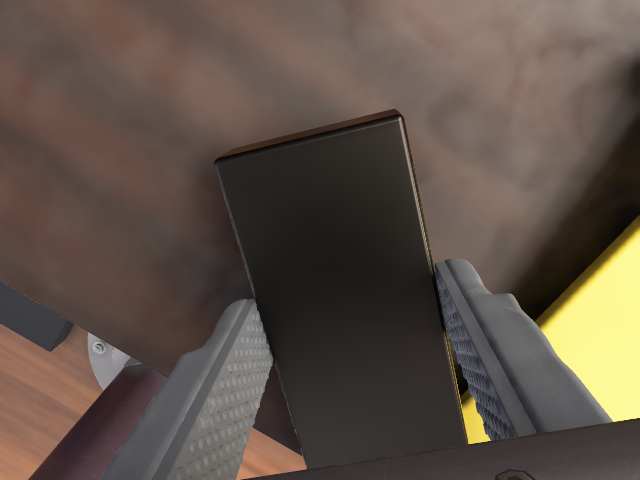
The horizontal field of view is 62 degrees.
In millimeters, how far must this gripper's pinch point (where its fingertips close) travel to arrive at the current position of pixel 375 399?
32

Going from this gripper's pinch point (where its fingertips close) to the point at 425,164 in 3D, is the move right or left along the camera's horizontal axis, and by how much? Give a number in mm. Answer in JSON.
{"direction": "right", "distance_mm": 32}

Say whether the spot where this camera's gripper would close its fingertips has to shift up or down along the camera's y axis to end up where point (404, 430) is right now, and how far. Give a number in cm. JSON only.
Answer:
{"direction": "down", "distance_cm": 4.2}

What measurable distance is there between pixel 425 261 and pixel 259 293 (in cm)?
5.5

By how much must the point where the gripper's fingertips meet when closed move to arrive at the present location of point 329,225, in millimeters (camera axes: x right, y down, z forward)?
(-8, -29, -15)

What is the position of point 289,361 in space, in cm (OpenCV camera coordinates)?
(-1.0, 4.2, 18.4)

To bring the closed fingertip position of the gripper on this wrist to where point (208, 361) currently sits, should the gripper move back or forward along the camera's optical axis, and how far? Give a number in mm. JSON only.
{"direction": "back", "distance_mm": 43}

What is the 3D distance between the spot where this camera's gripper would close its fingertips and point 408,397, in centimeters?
3.6

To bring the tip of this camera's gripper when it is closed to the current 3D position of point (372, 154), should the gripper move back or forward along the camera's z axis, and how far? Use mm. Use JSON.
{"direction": "back", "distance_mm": 23}

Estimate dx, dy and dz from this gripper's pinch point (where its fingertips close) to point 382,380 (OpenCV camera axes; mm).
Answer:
(11, 23, 0)

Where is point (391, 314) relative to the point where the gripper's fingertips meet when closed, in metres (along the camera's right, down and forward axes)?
(0.013, 0.000, -0.008)

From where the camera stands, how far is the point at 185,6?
0.682 feet

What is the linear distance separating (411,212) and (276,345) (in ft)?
0.211

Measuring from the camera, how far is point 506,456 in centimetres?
6.7

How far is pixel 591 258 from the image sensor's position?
223mm

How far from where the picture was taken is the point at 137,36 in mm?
212

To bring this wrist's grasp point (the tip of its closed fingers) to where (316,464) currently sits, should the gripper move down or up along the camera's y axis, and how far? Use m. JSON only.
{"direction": "down", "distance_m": 0.057}

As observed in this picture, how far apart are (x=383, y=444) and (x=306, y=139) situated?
11.1cm

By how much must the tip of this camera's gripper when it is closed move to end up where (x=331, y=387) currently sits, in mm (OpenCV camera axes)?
(-7, 26, 2)

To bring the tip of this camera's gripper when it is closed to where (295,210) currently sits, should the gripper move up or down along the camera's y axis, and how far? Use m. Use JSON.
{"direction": "up", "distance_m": 0.034}
